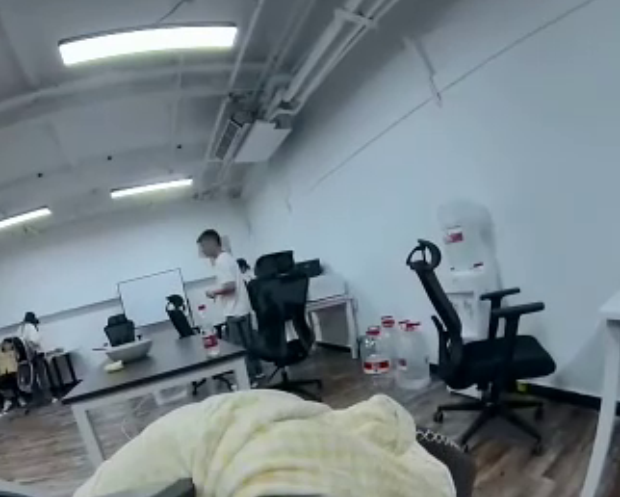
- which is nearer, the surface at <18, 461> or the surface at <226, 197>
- the surface at <18, 461>
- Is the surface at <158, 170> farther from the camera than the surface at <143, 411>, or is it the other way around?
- the surface at <158, 170>
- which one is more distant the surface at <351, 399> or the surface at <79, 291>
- the surface at <79, 291>
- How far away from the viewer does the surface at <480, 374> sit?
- 1.30 m
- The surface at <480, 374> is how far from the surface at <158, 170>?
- 4.80 m
